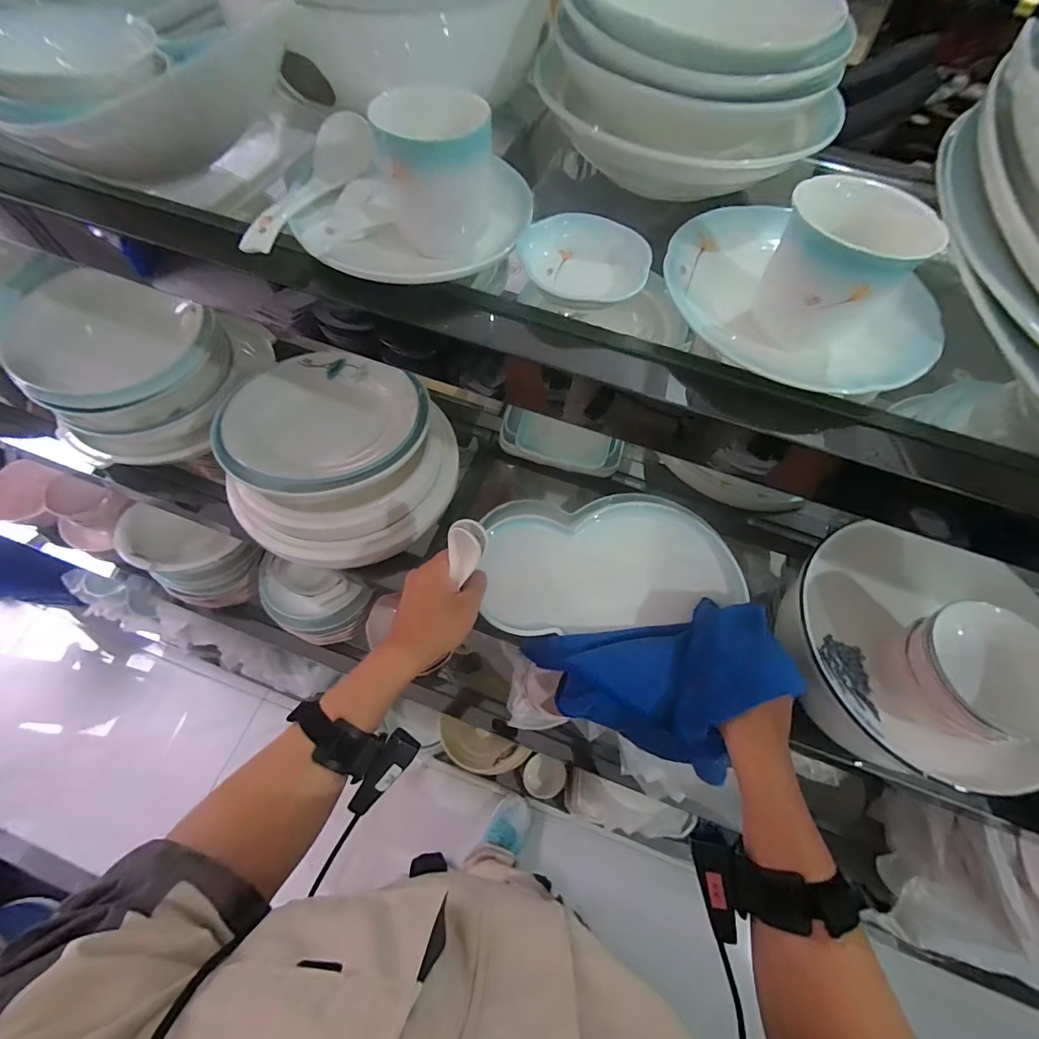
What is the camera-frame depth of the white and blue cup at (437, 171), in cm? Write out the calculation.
Edges: (429, 85), (430, 258)
Actual size across the line of sight ≈ 11.5 cm
Size in pixels = √((430 − 429)² + (258 − 85)²) = 173 px
Focal length ≈ 450 px
Depth = focal length × actual size ÷ size in pixels = 450 × 11.5 ÷ 173 = 29.9 cm
